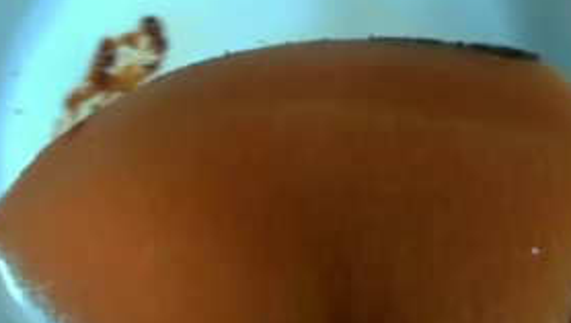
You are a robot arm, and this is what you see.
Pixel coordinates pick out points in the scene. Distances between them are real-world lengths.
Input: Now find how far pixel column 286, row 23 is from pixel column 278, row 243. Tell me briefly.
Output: Roughly 11.2 centimeters.
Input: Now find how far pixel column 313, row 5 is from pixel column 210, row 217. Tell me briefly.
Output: Roughly 11.1 centimeters.
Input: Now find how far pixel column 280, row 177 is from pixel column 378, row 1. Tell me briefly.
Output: Roughly 11.4 centimeters.
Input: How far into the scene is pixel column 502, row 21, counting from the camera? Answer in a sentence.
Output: The depth is 18.9 centimeters.
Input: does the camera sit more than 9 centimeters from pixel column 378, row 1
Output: yes
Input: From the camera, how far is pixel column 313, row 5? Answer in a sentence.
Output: The camera is 17.8 centimeters from pixel column 313, row 5.
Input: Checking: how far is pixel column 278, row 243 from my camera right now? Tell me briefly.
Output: 7.6 centimeters.
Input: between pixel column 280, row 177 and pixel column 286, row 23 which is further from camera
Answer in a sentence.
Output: Pixel column 286, row 23 is the more distant one.
